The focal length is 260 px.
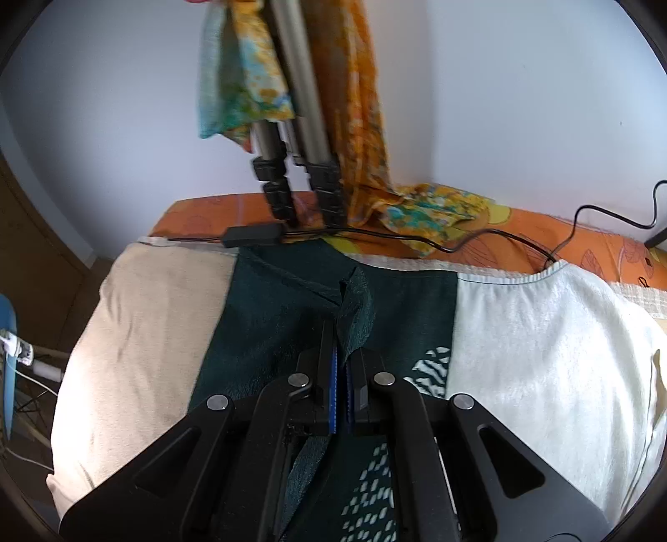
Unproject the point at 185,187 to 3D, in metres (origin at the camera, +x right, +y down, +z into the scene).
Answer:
(-0.233, -0.126, 0.339)

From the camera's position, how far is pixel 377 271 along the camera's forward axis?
0.615ft

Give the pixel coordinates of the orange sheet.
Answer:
(562, 246)

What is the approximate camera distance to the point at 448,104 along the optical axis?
0.163 meters

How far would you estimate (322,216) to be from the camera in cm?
21.2

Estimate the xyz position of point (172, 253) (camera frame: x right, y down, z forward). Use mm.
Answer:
(-188, -16, 255)

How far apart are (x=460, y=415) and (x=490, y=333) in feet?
0.353

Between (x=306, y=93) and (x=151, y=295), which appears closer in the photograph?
(x=306, y=93)

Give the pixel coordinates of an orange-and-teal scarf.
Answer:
[367,125]

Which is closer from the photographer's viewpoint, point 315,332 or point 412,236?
point 315,332

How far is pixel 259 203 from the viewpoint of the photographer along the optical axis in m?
0.296

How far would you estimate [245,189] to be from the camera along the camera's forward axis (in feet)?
1.023

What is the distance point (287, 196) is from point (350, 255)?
7.5 centimetres

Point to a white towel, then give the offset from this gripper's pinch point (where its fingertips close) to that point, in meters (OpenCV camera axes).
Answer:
(542,354), offset (0.141, 0.023, -0.007)

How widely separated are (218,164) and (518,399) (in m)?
0.391

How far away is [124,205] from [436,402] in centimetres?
66.2

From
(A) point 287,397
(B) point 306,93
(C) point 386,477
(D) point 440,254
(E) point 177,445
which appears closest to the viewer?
(E) point 177,445

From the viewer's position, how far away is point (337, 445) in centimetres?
11.9

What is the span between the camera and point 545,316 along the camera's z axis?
0.136 meters

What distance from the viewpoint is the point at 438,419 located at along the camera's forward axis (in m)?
0.062
